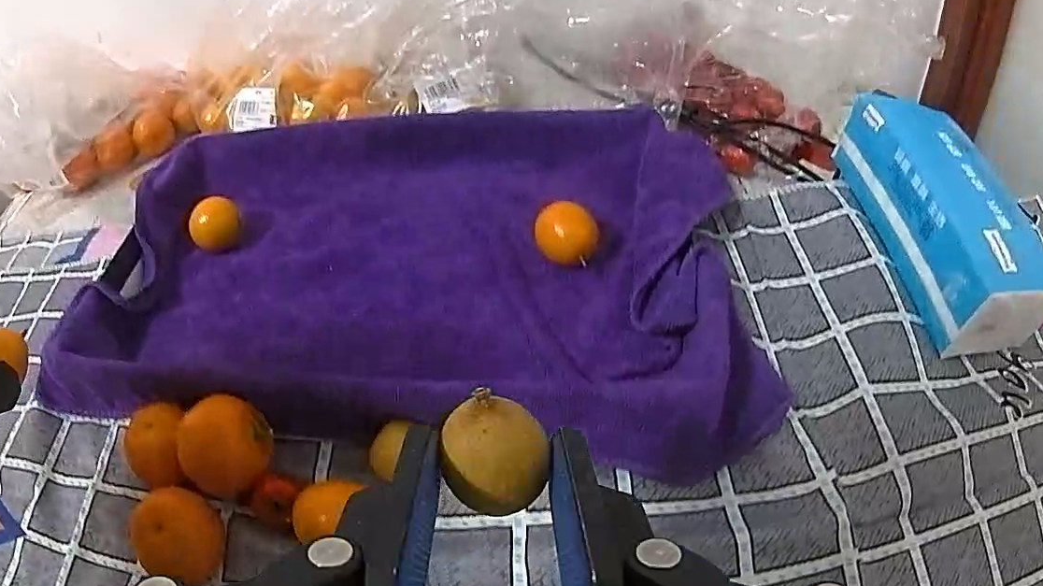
Which of the blue tissue pack at pixel (951, 234) or the yellow-green fruit at pixel (495, 453) would a right-to-left scan of the image pass over second?
The yellow-green fruit.

Suppose one were moved onto the camera's line of sight to the other, both keeping their distances. Which of the yellow-green fruit at pixel (495, 453) or the blue tissue pack at pixel (951, 234) would do the blocking?
The yellow-green fruit.

Going by the picture, should the grey checked cloth at pixel (951, 505) be shifted right or left to make it more off-centre?
Right.

Moving straight from the camera at a steady speed, which of the small red fruit at pixel (274, 497) or the yellow-green fruit at pixel (495, 453) would be reached sooner?
The yellow-green fruit.

